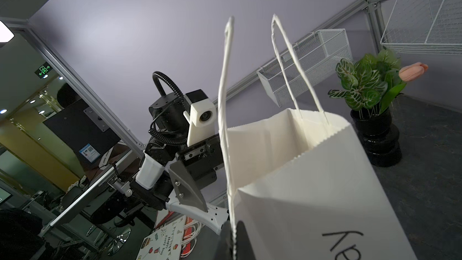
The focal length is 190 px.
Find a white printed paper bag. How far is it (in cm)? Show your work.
Location: (308, 199)
Edges: (229, 208), (360, 144)
Span in the image = √((360 − 229)² + (208 − 144)²) = 146 px
Real span ≈ 8.5 cm
Depth = focal length × real span / span in the image = 190 × 8.5 / 146 = 11.1 cm
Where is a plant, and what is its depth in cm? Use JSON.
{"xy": [372, 83], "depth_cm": 45.8}
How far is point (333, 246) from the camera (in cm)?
10.4
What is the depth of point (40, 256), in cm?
189.8
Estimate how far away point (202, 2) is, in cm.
62.1
